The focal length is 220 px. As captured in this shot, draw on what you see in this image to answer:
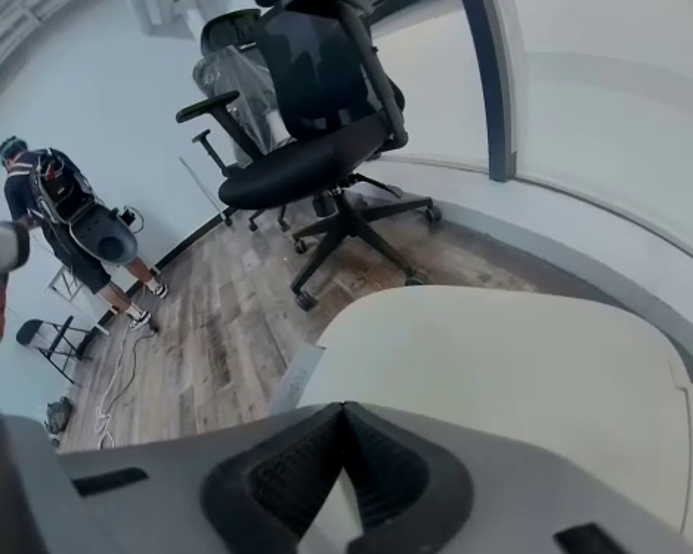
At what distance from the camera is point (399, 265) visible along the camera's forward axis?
0.670 metres

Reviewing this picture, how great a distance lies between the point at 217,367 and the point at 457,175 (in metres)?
1.356

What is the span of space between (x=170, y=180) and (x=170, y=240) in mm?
609

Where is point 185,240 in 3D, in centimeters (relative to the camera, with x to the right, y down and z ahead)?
(-170.6, -41.8, 205.1)

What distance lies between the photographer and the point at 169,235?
1950 mm

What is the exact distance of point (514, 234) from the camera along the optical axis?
2.126ft

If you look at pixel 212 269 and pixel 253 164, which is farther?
pixel 212 269

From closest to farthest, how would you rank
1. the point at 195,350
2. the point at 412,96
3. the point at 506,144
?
1. the point at 506,144
2. the point at 195,350
3. the point at 412,96

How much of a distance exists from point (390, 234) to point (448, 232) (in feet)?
0.796

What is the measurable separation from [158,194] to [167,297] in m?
1.136

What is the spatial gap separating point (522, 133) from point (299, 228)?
3.989 feet

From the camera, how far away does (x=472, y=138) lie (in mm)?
879

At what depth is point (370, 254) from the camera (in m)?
0.912

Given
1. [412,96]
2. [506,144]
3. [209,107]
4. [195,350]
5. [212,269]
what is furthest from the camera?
[212,269]

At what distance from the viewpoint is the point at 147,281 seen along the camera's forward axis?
134.0cm

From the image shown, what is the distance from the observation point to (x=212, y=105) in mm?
589

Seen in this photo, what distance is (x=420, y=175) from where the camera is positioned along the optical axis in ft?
3.563

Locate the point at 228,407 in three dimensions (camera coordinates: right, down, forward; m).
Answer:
(-0.397, 0.431, 0.617)

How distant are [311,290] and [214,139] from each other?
2.075 meters

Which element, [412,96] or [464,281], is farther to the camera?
[412,96]

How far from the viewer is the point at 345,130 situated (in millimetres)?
435

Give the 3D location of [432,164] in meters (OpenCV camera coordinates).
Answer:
(0.473, -0.626, 1.134)

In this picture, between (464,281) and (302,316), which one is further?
(302,316)
